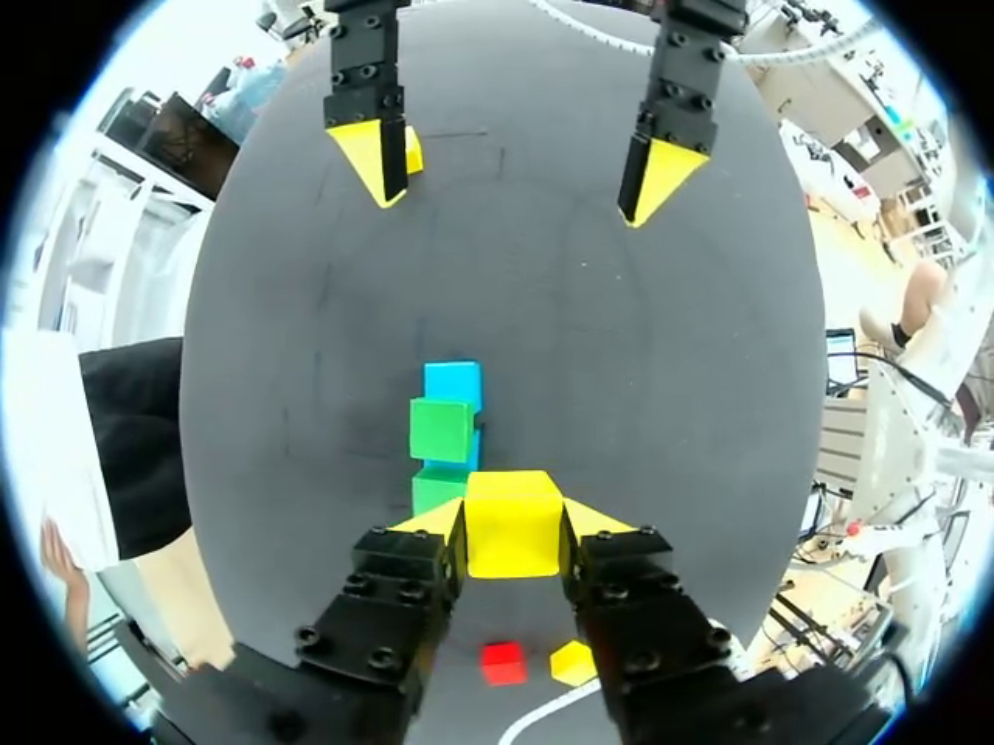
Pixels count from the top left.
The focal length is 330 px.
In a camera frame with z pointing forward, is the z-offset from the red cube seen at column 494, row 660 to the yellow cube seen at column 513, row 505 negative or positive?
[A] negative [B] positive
A
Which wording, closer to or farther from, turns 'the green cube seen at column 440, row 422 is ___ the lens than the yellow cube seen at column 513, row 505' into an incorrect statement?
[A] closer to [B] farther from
A
